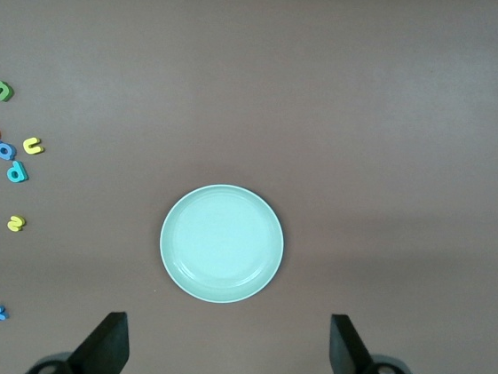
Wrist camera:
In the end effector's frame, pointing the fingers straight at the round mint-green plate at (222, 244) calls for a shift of 40 mm left and 68 mm down.
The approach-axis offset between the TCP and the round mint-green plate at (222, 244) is 406 mm.
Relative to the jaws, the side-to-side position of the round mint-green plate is 40 mm left.
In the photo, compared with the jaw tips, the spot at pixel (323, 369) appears lower.
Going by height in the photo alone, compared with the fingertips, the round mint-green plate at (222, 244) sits higher.
